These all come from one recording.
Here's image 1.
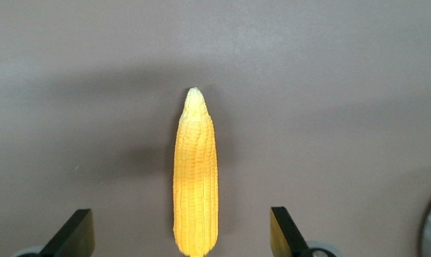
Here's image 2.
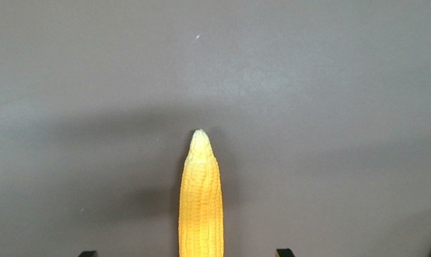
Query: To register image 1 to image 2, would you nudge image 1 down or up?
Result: Down
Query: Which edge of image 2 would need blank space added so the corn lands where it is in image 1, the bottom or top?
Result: Bottom
